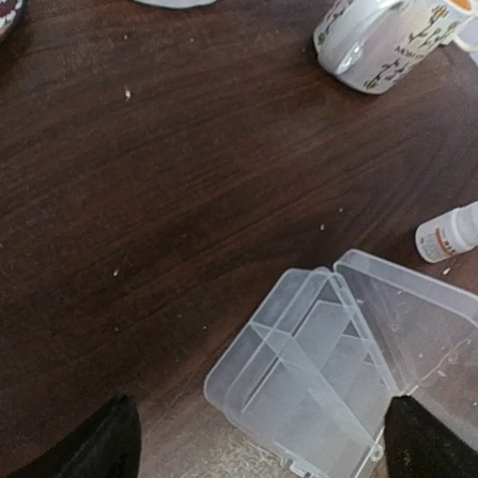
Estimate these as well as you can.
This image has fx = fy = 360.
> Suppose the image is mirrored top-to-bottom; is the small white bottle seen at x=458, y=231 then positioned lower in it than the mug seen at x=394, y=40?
no
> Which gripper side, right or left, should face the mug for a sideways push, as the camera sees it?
right
